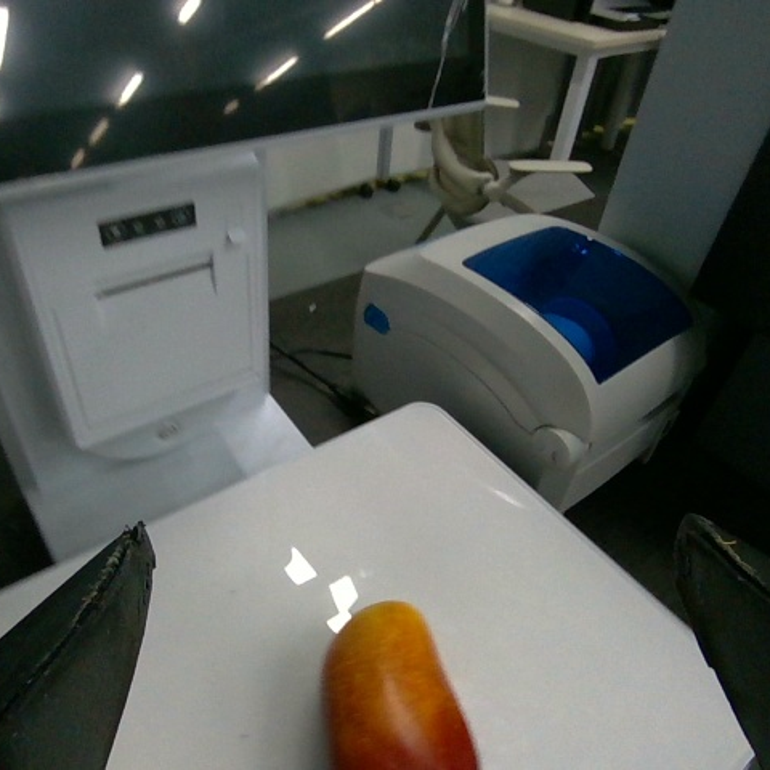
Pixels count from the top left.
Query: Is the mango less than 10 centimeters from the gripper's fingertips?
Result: no
